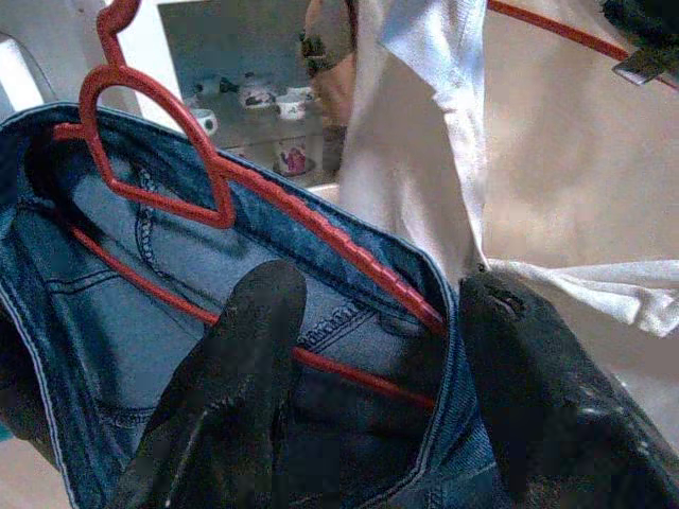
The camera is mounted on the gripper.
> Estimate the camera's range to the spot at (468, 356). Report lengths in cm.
It's about 9.2 cm away.
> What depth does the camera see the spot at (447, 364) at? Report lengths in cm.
Roughly 10.4 cm from the viewpoint.
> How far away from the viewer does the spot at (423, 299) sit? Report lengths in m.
The camera is 0.120 m from the spot at (423, 299).
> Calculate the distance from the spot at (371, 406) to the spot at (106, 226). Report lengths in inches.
It's about 4.8 in.
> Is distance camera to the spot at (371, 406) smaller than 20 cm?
yep
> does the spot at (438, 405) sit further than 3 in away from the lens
yep
